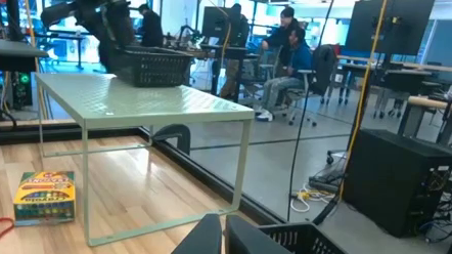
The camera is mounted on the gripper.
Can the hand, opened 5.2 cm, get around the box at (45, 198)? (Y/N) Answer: N
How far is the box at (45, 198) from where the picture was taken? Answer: Depth: 43.0 cm.
